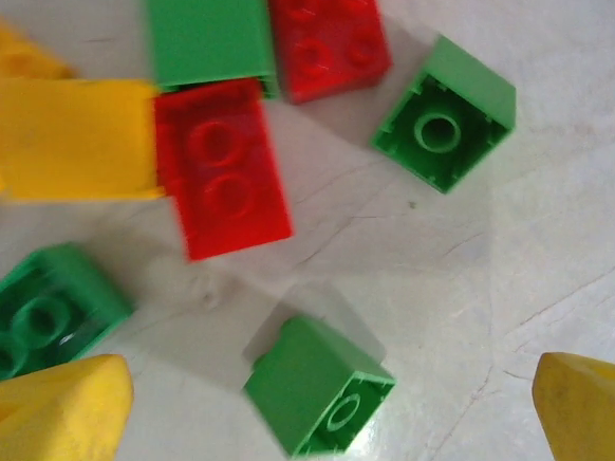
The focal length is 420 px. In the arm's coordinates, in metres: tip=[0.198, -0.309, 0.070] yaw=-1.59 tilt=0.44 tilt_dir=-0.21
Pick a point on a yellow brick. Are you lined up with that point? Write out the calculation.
Yellow brick: at (74, 139)
Where the gripper would land: (319, 331)
Gap right in the picture ≈ -0.065 m
Gap up in the picture ≈ 0.057 m
Picture right, in the arm's axes = (cos(yaw), sin(yaw)) = (cos(-1.59), sin(-1.59)) = (-0.019, -1.000)
Picture up, in the arm's axes = (-sin(yaw), cos(yaw)) = (1.000, -0.019)
Move = gap right × picture right + gap up × picture up = -0.065 × (-0.019, -1.000) + 0.057 × (1.000, -0.019) = (0.058, 0.064) m
Target = tip + move = (0.198, -0.309) + (0.058, 0.064) = (0.256, -0.245) m
Length of the move = √(0.058² + 0.064²) = 0.086 m
Lined up (within 0.02 m)? 0.086 ≥ 0.02, so no
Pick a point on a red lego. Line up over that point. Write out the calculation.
Red lego: at (218, 168)
Where the gripper would land: (319, 331)
Gap right in the picture ≈ -0.029 m
Gap up in the picture ≈ 0.049 m
Picture right, in the arm's axes = (cos(yaw), sin(yaw)) = (cos(-1.59), sin(-1.59)) = (-0.019, -1.000)
Picture up, in the arm's axes = (-sin(yaw), cos(yaw)) = (1.000, -0.019)
Move = gap right × picture right + gap up × picture up = -0.029 × (-0.019, -1.000) + 0.049 × (1.000, -0.019) = (0.050, 0.028) m
Target = tip + move = (0.198, -0.309) + (0.050, 0.028) = (0.248, -0.281) m
Length of the move = √(0.050² + 0.028²) = 0.057 m
Lined up to begin with (within 0.02 m)? 0.057 ≥ 0.02, so no
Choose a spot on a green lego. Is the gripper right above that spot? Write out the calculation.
Green lego: at (454, 113)
Where the gripper would land: (319, 331)
Gap right in the picture ≈ 0.041 m
Gap up in the picture ≈ 0.066 m
Picture right, in the arm's axes = (cos(yaw), sin(yaw)) = (cos(-1.59), sin(-1.59)) = (-0.019, -1.000)
Picture up, in the arm's axes = (-sin(yaw), cos(yaw)) = (1.000, -0.019)
Move = gap right × picture right + gap up × picture up = 0.041 × (-0.019, -1.000) + 0.066 × (1.000, -0.019) = (0.065, -0.042) m
Target = tip + move = (0.198, -0.309) + (0.065, -0.042) = (0.263, -0.351) m
Length of the move = √(0.065² + (-0.042)²) = 0.077 m
Lined up (within 0.02 m)? 0.077 ≥ 0.02, so no
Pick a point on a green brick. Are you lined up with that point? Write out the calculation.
Green brick: at (208, 10)
Where the gripper would land: (319, 331)
Gap right in the picture ≈ -0.030 m
Gap up in the picture ≈ 0.090 m
Picture right, in the arm's axes = (cos(yaw), sin(yaw)) = (cos(-1.59), sin(-1.59)) = (-0.019, -1.000)
Picture up, in the arm's axes = (-sin(yaw), cos(yaw)) = (1.000, -0.019)
Move = gap right × picture right + gap up × picture up = -0.030 × (-0.019, -1.000) + 0.090 × (1.000, -0.019) = (0.091, 0.028) m
Target = tip + move = (0.198, -0.309) + (0.091, 0.028) = (0.289, -0.281) m
Length of the move = √(0.091² + 0.028²) = 0.095 m
Lined up (within 0.02 m)? 0.095 ≥ 0.02, so no
